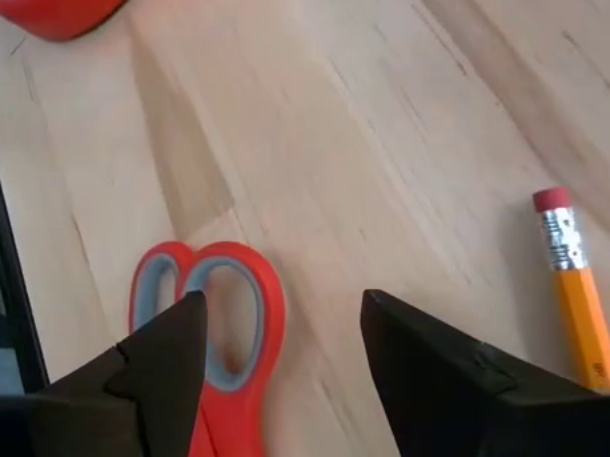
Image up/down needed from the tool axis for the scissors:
down
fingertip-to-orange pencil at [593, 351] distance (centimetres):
6.8
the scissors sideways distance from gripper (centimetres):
left 1.8
